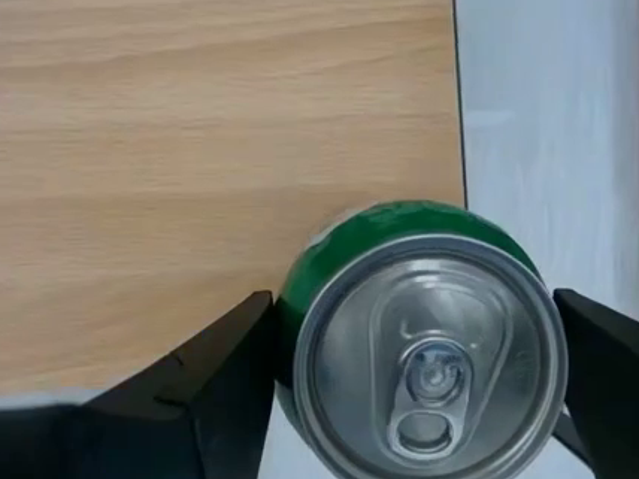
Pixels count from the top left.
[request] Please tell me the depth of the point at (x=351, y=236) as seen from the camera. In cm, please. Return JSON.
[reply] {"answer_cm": 8.8}
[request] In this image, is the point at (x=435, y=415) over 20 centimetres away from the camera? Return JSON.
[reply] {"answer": false}
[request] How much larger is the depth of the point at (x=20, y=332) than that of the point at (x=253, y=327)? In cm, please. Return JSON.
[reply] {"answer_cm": 11.2}
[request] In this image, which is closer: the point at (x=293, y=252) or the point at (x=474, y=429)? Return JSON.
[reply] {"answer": "point at (x=474, y=429)"}
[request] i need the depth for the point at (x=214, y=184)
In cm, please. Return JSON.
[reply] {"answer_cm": 20.0}
